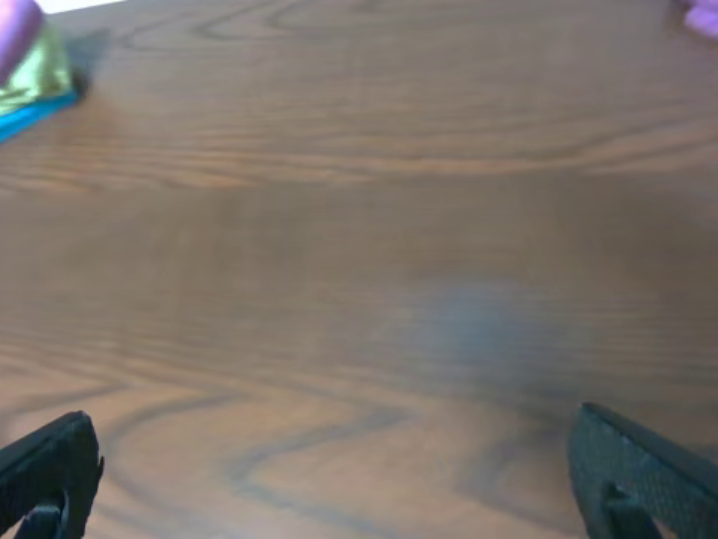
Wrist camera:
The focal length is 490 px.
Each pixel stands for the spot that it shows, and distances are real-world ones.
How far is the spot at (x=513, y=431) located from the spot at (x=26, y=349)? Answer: 14.1 inches
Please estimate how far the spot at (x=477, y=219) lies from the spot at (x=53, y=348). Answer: Approximately 13.1 inches.
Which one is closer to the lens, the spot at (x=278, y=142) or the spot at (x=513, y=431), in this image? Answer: That's the spot at (x=513, y=431).
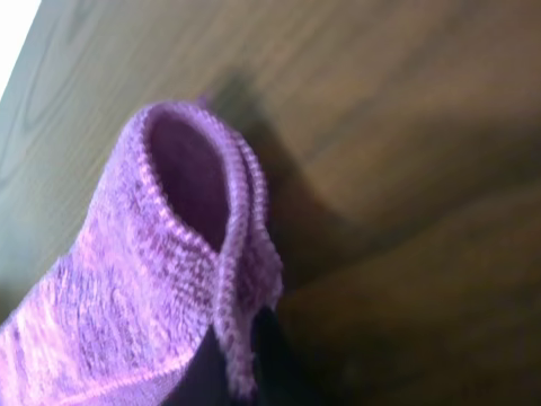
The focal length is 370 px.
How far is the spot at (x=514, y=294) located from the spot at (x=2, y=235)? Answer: 13.7 inches
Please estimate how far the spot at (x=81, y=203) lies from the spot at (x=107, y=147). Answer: Approximately 1.4 inches.
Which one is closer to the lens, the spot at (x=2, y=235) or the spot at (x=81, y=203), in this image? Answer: That's the spot at (x=81, y=203).
